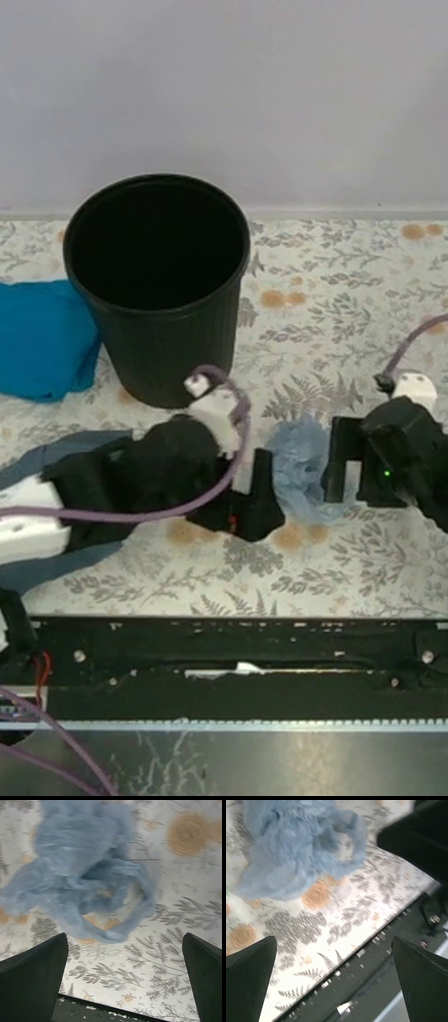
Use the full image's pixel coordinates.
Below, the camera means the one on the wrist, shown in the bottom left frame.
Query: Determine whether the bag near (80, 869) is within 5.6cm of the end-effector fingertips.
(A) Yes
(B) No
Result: B
